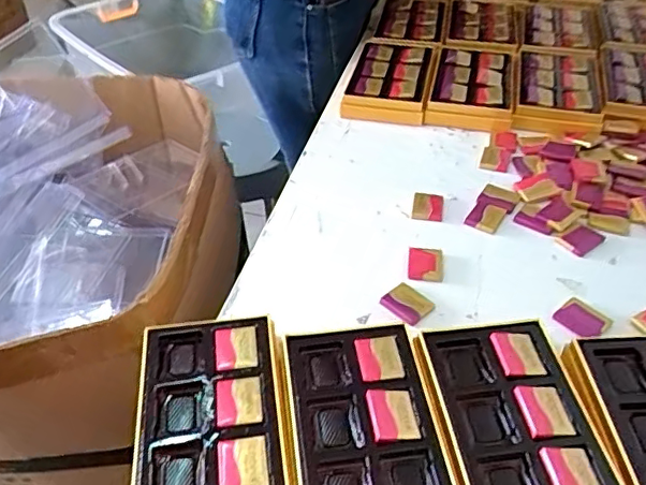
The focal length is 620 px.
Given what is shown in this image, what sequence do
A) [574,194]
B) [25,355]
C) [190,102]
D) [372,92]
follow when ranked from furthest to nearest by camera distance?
[190,102] → [372,92] → [574,194] → [25,355]

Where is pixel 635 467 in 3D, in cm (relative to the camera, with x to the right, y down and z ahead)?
(20.8, 14.9, 40.9)

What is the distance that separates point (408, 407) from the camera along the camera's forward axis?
44.0cm

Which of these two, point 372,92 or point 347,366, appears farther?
point 372,92

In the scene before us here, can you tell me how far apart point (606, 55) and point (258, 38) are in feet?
1.682

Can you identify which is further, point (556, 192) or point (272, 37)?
point (272, 37)

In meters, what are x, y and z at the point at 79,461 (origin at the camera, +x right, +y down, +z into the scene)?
(-0.278, 0.251, 0.705)

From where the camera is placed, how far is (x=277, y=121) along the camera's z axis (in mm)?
1028

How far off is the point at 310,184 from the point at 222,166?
323 millimetres

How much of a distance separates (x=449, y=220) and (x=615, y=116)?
28.8 centimetres

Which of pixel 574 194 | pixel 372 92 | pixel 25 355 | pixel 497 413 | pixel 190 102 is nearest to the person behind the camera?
pixel 497 413

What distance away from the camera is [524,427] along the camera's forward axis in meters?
0.430

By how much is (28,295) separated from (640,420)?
0.661 metres

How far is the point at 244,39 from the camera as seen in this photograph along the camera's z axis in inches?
38.25

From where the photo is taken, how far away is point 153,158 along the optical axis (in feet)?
3.187

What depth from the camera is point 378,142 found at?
0.769 meters

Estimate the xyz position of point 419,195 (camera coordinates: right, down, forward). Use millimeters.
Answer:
(104, -51, 667)

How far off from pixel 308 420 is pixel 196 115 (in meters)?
0.577

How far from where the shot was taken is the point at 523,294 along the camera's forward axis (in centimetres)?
56.2

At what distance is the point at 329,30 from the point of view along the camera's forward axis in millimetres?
927

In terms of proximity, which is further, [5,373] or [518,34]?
[518,34]

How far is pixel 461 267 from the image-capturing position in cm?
59.5

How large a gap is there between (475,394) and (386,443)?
0.080 m
